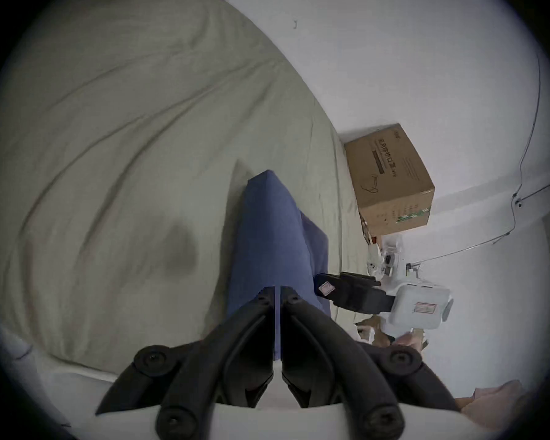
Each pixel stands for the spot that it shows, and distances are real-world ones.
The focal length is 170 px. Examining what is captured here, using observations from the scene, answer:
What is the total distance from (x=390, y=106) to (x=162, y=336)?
1.439m

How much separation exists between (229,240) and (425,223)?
147.5 cm

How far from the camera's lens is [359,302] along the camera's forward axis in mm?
208

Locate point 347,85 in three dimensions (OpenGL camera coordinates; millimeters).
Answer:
(440, 820, -798)

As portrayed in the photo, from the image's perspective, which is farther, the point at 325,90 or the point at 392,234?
the point at 392,234

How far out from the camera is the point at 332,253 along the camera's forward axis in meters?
0.415

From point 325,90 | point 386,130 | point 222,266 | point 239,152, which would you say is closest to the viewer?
point 222,266

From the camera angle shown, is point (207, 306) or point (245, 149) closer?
point (207, 306)

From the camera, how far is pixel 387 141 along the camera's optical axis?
3.229ft

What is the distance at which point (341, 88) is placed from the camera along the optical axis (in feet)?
2.703

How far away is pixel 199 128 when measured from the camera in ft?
0.577

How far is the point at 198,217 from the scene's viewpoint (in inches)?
6.18

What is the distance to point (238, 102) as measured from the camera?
0.813ft

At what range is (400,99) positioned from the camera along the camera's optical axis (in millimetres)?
778

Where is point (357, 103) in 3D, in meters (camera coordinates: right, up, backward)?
(0.537, 0.764, -0.900)

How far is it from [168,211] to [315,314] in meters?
0.136

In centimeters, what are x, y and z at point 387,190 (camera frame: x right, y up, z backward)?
(65.7, 16.9, -88.4)

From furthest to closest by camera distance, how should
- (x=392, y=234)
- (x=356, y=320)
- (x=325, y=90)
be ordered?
(x=392, y=234) → (x=325, y=90) → (x=356, y=320)

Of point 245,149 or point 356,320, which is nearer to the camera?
point 245,149

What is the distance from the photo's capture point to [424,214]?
921mm

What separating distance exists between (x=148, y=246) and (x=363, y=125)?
4.558 feet

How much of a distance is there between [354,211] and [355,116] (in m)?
0.725

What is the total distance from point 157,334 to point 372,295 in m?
0.245
